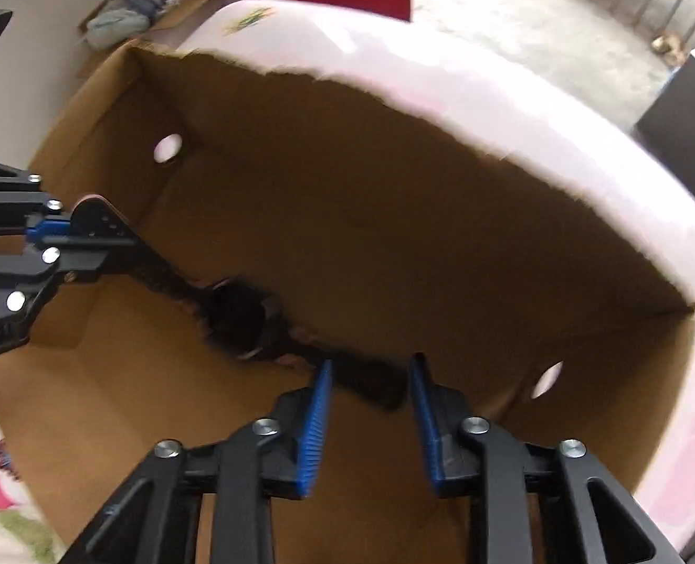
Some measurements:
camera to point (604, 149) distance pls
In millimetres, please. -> 160mm
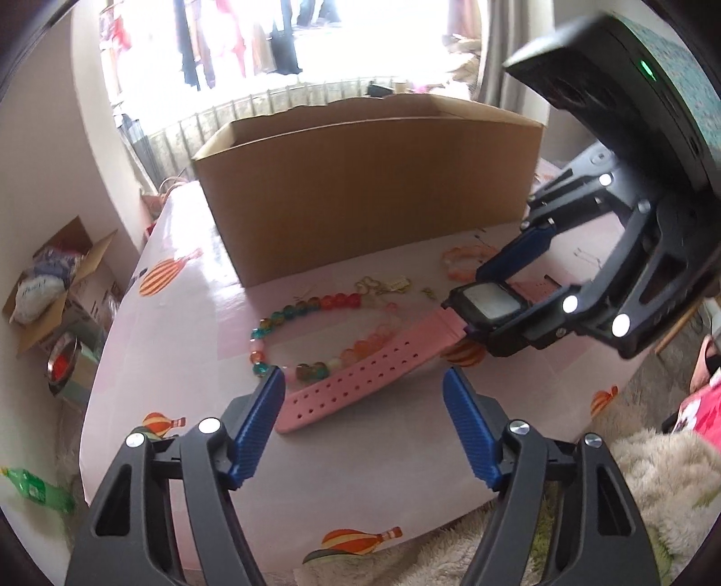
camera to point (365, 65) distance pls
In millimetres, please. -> 1841mm
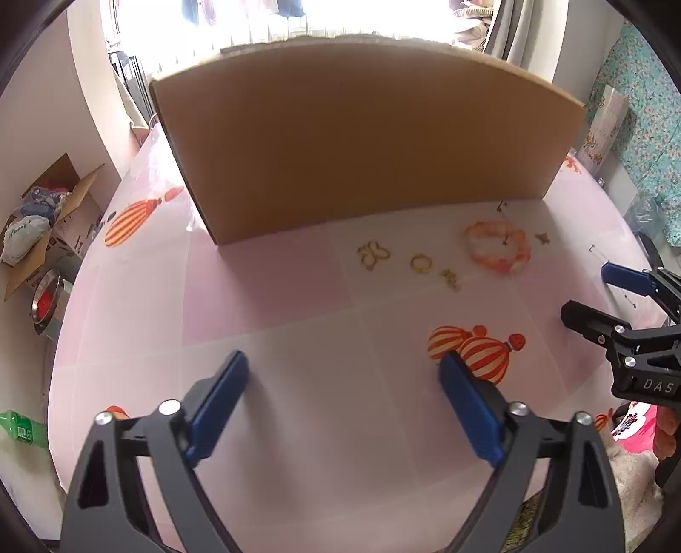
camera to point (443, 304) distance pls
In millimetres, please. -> 139mm
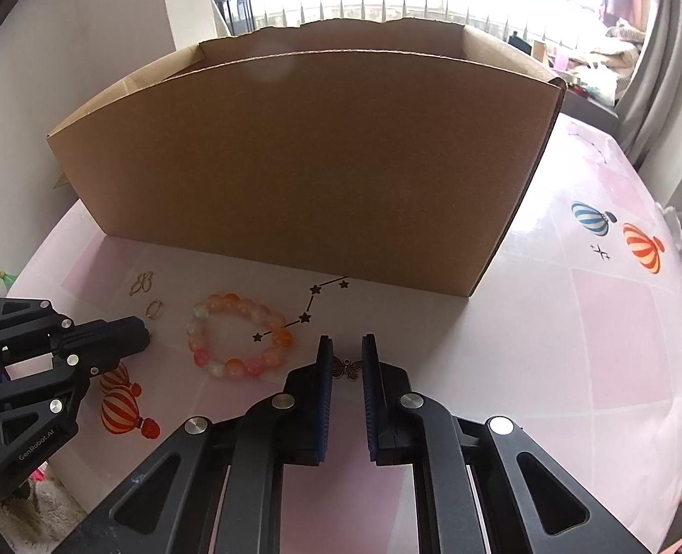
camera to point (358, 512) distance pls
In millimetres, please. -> 85mm
